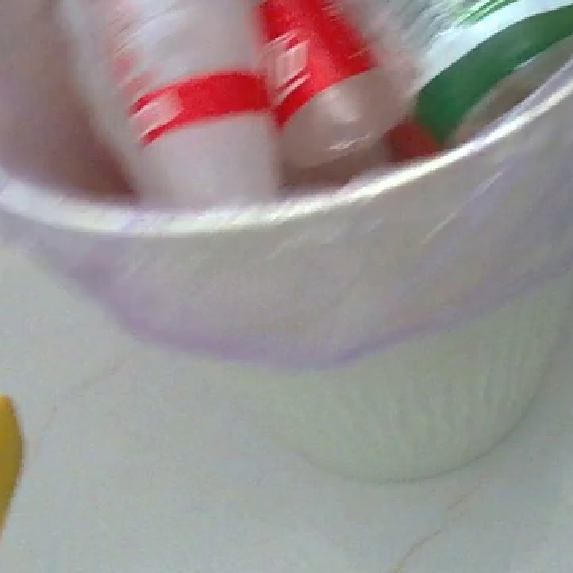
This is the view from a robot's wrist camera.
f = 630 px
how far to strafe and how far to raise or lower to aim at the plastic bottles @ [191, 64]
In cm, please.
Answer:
4.1 left / 2.4 up
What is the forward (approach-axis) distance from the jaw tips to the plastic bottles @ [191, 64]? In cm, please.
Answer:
12.6
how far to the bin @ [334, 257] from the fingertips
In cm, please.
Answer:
6.0
